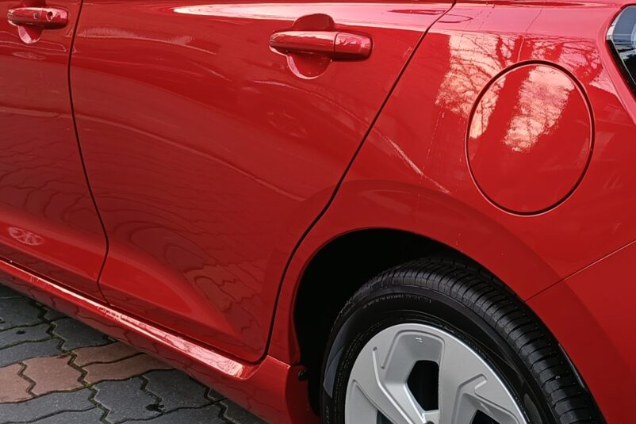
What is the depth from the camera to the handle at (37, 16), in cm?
233.2
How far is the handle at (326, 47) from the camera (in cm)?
180.7
